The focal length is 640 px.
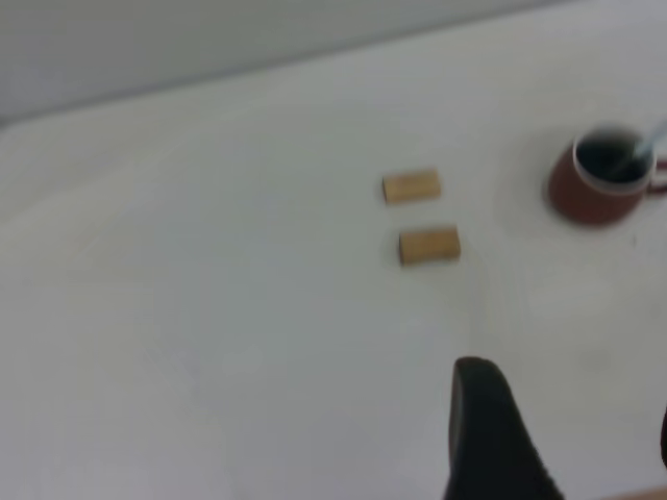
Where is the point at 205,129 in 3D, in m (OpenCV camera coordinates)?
(-0.165, -0.157, 0.783)

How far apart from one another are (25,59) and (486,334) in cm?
59.4

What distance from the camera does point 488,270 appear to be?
687 mm

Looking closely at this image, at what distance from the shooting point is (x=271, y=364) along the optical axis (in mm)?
664

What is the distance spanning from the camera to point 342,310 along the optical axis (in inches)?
26.80

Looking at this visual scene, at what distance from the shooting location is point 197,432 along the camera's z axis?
641 millimetres

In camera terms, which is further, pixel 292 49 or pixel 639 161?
pixel 292 49

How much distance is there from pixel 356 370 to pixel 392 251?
0.453 feet

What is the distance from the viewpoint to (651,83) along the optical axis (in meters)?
0.762

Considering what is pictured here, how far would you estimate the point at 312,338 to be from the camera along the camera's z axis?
2.202 ft

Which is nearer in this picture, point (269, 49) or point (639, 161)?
point (639, 161)

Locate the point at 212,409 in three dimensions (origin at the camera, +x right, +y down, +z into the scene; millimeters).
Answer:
(-130, 155, 649)

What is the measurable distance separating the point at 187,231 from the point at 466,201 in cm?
31.9

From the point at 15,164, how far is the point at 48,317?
21.1 centimetres

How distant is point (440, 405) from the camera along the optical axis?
4.10 inches

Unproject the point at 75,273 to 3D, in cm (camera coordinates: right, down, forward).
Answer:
(-29.6, 1.8, 71.9)

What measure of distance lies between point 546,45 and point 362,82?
23.2cm

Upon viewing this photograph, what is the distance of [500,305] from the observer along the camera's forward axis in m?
0.671

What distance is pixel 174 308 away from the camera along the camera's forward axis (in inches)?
27.36

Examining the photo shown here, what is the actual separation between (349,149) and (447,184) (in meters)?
0.124
